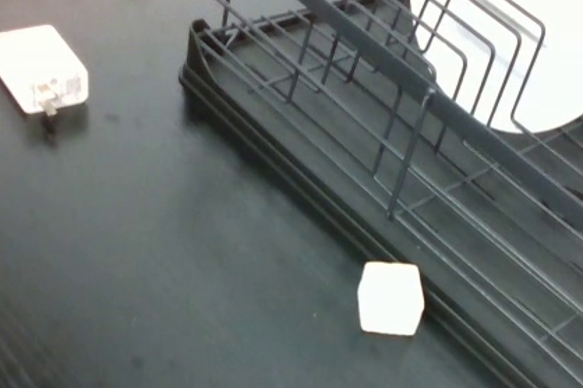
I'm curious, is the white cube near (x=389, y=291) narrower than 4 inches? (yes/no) yes
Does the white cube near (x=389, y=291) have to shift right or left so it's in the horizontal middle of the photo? left
